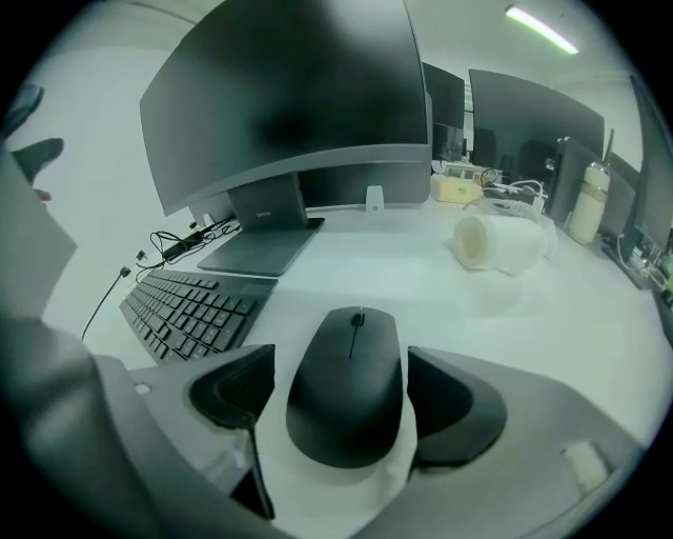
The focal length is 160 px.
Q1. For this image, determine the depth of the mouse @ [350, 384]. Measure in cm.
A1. approximately 8.2 centimetres

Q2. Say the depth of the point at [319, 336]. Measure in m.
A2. approximately 0.114 metres

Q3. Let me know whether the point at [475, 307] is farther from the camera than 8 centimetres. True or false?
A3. true

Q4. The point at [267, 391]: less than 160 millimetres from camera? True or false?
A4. true

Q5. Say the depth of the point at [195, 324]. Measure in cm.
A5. approximately 12.5 centimetres

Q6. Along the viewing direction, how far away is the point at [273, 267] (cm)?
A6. approximately 19.9 centimetres

